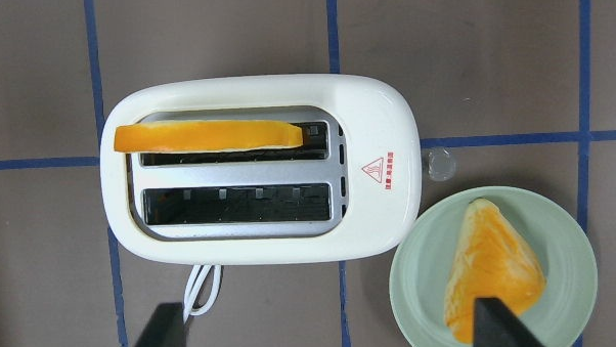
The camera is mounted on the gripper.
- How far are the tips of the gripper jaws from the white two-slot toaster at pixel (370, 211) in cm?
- 16.2 cm
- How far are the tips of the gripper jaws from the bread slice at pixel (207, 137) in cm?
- 9.9 cm
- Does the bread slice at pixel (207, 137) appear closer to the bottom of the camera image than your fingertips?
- no
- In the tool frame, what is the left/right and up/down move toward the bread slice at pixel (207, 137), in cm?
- left 5.1 cm, up 5.3 cm
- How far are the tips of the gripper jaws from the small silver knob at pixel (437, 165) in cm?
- 20.0 cm
